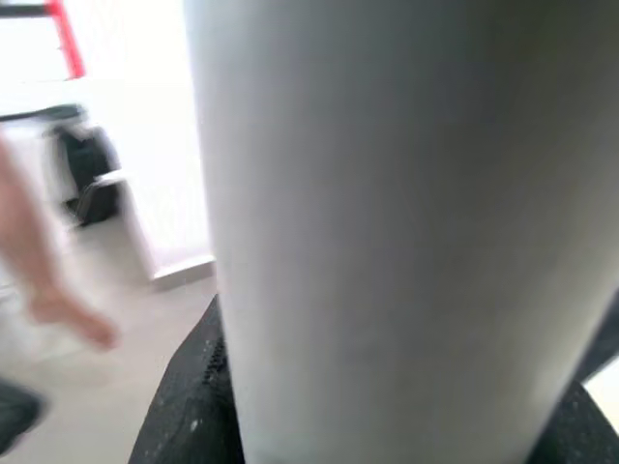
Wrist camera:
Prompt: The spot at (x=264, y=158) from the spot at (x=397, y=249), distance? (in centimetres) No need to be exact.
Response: Estimated: 2 cm.

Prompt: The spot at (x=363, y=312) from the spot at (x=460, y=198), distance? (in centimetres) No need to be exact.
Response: Estimated: 2 cm.

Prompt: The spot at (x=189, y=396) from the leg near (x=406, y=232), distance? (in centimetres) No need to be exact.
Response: Estimated: 4 cm.

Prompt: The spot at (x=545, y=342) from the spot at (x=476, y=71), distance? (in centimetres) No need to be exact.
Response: Estimated: 4 cm.

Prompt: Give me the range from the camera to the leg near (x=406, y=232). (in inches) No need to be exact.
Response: It's roughly 2 in from the lens.

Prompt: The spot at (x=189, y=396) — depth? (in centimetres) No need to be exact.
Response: That's 6 cm.

